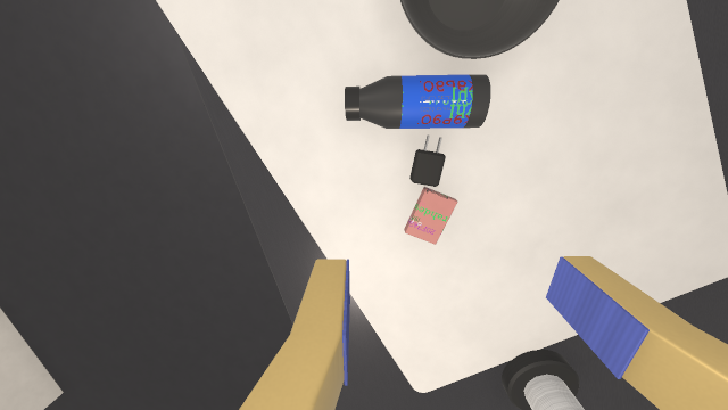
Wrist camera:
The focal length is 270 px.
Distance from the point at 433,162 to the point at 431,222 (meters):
0.066
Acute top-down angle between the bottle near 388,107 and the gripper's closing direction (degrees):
1
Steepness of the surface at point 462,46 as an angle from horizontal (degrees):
45
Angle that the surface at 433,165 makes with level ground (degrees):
1
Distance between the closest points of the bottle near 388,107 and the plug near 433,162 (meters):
0.008
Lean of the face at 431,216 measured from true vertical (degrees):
90
